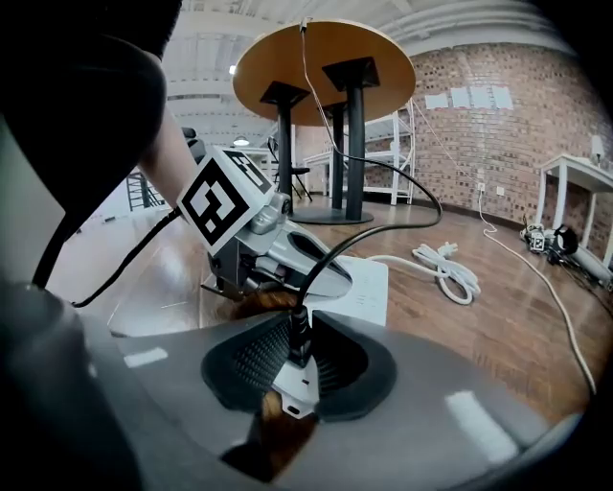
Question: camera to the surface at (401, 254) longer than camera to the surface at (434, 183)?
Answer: No

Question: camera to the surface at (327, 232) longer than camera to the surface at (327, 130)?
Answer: No

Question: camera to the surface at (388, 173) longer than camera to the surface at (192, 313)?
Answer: Yes

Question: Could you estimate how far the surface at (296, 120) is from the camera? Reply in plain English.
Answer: The surface at (296, 120) lies at roughly 85.5 centimeters from the camera.

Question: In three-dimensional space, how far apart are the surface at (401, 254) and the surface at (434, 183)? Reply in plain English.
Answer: The straight-line distance between the surface at (401, 254) and the surface at (434, 183) is 175.0 centimeters.

